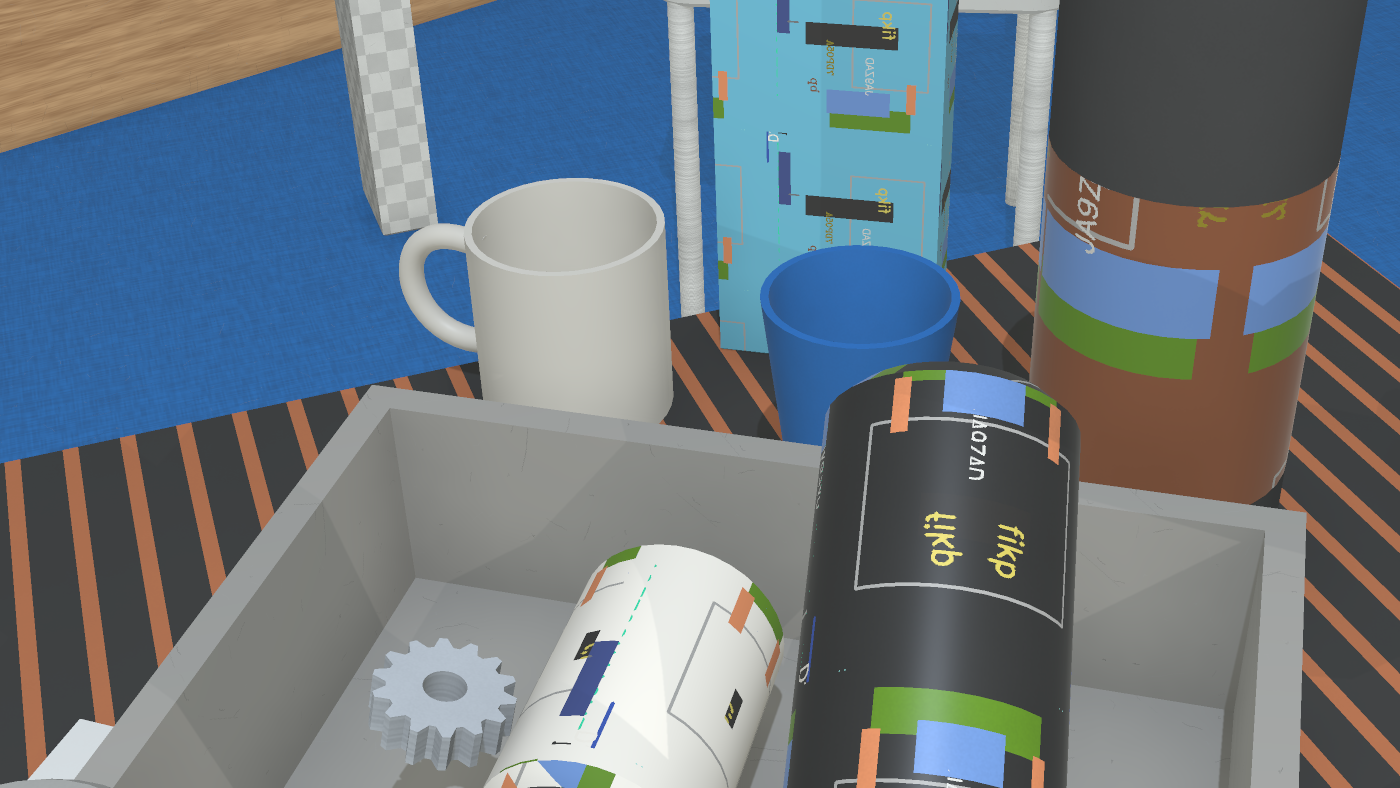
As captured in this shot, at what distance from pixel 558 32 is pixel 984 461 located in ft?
8.64

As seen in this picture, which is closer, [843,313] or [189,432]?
[843,313]

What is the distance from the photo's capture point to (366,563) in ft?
2.01

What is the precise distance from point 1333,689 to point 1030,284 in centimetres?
26.2

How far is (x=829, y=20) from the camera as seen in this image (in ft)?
2.25

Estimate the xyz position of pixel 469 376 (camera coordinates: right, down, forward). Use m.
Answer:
(-0.094, -0.007, 0.767)

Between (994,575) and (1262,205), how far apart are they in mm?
168

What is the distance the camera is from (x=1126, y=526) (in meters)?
0.56

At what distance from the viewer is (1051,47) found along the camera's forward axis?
76.99 inches

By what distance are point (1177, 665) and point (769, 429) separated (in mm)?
202

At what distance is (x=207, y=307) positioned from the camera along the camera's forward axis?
2.34 metres

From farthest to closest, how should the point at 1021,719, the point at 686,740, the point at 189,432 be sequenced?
the point at 189,432 → the point at 686,740 → the point at 1021,719

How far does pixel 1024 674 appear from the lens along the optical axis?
0.44 m

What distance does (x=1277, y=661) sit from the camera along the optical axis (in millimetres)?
501

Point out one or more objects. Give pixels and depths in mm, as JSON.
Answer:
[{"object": "gear", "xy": [441, 703], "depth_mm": 510}]

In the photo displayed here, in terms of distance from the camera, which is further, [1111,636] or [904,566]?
[1111,636]

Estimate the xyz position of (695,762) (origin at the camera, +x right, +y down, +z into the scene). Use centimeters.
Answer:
(-0.1, 9.9, 50.5)

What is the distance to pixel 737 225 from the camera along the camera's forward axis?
74.2 cm
